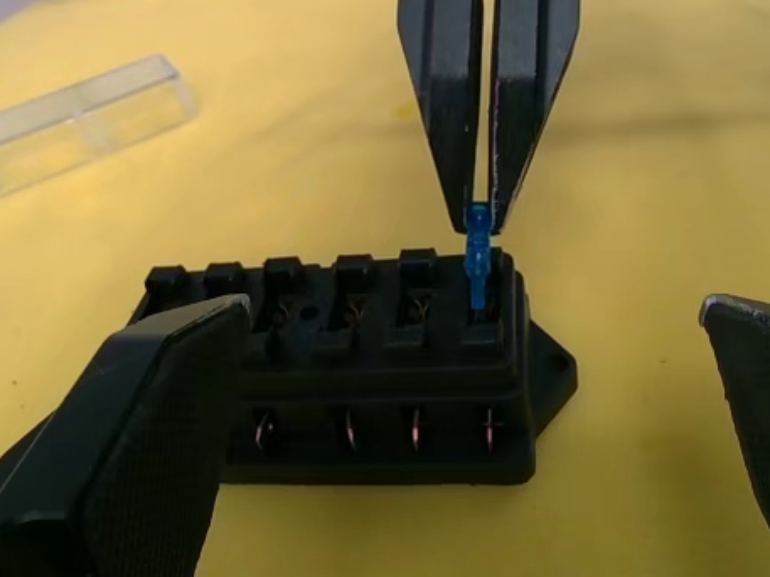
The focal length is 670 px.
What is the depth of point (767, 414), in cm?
8.4
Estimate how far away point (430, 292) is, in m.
0.140
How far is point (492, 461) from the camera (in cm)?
12.7
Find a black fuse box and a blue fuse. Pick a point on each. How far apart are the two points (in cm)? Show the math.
Black fuse box: pixel (374, 380), depth ≈ 12.7 cm
Blue fuse: pixel (479, 220), depth ≈ 13.0 cm
Difference in the image plane ≈ 3.6 cm
Depth difference = 13.0 - 12.7 = 0.3 cm
Straight-line distance = √(difference in the image plane² + depth difference²) = √(3.6² + 0.3²) = 3.6 cm
